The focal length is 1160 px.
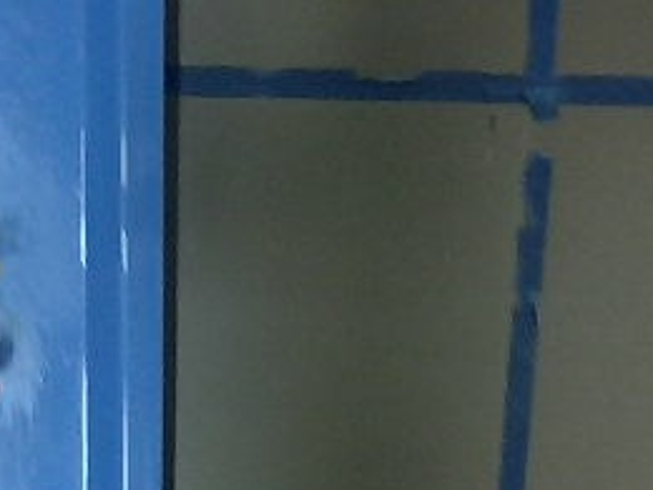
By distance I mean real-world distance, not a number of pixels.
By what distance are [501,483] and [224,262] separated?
0.13m

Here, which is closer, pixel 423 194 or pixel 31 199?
pixel 31 199

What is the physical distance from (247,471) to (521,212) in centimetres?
13.1

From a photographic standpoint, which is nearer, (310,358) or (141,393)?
(141,393)

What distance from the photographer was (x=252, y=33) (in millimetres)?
390

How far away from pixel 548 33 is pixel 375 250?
0.09 metres

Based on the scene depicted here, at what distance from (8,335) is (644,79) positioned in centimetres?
23.2

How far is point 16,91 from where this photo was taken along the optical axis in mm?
375

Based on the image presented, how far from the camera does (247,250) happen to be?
0.40 metres

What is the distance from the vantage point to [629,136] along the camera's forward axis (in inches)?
16.52

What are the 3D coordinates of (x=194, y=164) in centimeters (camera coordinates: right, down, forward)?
(-4.4, -2.7, 39.2)

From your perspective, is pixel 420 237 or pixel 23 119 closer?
pixel 23 119

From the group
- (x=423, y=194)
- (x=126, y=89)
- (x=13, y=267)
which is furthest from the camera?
(x=423, y=194)

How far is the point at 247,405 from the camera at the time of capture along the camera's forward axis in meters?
0.41

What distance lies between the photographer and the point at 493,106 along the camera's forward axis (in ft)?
1.34

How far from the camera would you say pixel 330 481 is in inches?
16.45

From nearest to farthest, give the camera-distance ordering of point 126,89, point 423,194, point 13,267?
1. point 126,89
2. point 13,267
3. point 423,194

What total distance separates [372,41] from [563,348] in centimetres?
12.7

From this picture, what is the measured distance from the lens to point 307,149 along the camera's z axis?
0.40 m

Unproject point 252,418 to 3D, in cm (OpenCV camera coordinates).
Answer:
(-2.6, 6.1, 40.9)

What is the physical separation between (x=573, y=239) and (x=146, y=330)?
0.502 ft

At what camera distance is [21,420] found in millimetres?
392

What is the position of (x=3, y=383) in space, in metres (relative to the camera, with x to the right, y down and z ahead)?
(-0.110, 0.047, 0.389)
